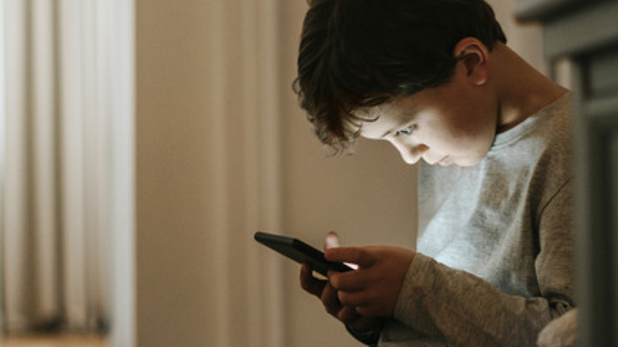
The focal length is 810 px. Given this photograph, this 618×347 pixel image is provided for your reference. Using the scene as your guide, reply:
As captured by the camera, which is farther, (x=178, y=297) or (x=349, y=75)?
(x=178, y=297)

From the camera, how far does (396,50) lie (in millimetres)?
993

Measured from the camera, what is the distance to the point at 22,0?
167 inches

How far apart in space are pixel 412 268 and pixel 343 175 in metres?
0.68

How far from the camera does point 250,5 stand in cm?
155

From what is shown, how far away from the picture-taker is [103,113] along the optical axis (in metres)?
4.28

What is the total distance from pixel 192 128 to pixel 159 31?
7.6 inches

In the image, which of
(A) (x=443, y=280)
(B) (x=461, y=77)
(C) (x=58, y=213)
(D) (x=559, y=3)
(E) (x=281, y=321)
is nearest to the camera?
(D) (x=559, y=3)

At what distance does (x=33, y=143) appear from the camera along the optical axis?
4.32 meters

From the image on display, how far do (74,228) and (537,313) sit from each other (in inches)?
149

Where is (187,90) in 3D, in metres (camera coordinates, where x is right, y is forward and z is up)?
(-0.23, 1.55, 0.16)

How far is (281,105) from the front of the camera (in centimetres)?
155

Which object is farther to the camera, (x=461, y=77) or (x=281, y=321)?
(x=281, y=321)

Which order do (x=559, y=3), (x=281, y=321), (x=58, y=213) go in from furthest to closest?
1. (x=58, y=213)
2. (x=281, y=321)
3. (x=559, y=3)

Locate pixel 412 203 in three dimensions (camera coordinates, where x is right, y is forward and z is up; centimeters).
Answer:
(20, 154, -6)

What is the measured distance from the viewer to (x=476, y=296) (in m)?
0.84

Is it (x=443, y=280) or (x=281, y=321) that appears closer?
(x=443, y=280)

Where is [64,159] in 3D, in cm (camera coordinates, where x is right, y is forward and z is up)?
(-128, 433, 7)

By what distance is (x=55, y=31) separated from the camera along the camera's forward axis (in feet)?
14.1

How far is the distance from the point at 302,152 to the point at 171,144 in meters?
0.25

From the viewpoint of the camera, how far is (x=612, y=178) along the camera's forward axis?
1.60ft

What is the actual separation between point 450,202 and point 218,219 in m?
0.55

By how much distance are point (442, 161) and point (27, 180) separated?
3.59 meters
